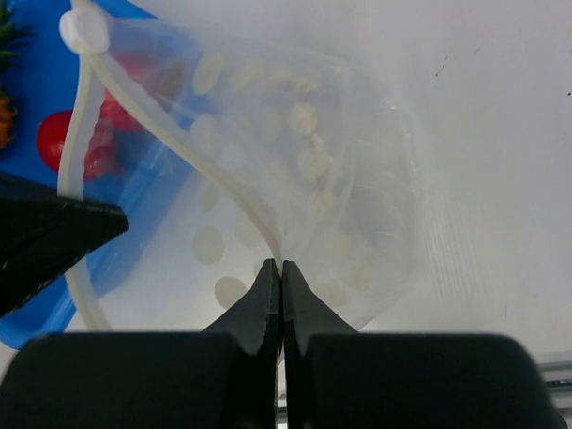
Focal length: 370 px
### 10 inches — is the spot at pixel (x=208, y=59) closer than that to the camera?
No.

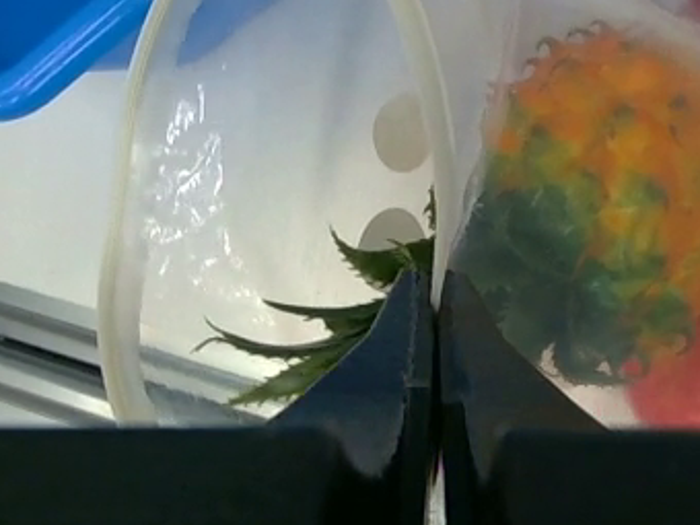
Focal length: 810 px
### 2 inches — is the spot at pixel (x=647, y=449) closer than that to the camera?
Yes.

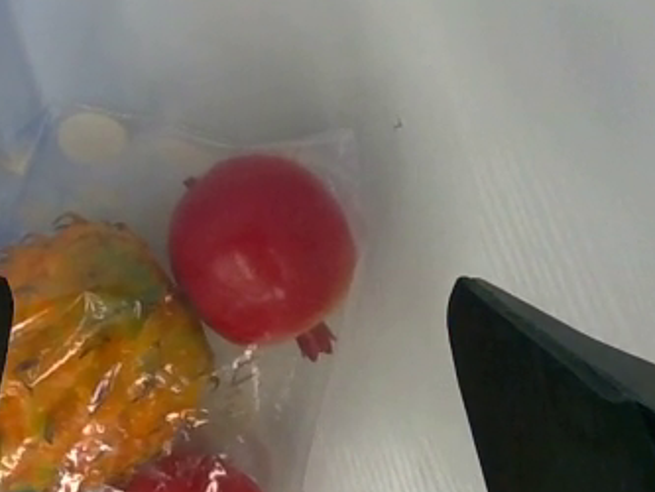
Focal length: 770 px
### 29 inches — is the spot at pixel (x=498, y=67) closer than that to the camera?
Yes.

